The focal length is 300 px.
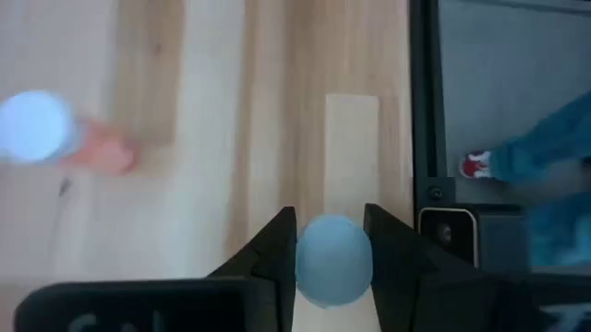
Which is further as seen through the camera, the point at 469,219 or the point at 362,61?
the point at 362,61

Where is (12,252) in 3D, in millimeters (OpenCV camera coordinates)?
(-153, 44, 159)

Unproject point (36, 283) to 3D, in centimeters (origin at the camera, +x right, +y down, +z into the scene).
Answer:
(-14.0, 6.1, 15.8)

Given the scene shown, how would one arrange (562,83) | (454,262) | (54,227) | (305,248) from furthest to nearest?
(562,83)
(54,227)
(305,248)
(454,262)

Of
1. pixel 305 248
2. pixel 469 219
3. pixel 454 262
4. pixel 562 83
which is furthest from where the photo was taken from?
pixel 562 83

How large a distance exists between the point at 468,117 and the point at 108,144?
1186 mm

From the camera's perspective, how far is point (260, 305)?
52 mm

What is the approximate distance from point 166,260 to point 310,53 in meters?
0.150

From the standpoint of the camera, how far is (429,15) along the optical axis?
19.8cm

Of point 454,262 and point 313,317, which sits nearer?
point 454,262

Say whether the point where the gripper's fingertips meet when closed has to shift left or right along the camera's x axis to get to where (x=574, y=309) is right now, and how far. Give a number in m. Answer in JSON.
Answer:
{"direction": "right", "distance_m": 0.023}

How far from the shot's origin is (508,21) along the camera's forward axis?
1128 mm

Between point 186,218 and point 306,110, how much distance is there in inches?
3.72

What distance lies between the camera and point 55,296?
0.117 feet

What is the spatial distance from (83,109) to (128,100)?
1.00 inches

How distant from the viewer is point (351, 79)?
0.619ft

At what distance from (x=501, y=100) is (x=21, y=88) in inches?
51.77

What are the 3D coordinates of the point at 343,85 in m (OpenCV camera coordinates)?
(0.028, -0.053, 0.188)

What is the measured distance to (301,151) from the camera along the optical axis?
18.0 cm

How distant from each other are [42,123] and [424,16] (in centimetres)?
21.7

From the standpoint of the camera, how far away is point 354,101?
0.187m

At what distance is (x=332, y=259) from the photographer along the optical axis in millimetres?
90

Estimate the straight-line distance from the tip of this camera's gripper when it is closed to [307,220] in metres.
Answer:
0.067

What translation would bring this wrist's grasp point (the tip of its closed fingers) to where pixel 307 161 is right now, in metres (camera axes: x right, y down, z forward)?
(-0.005, -0.024, 0.070)

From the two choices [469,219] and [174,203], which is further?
[174,203]

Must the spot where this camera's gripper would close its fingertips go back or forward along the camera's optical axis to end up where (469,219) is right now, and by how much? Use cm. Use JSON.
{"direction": "forward", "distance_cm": 2.8}

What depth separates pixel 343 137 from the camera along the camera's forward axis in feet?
0.602
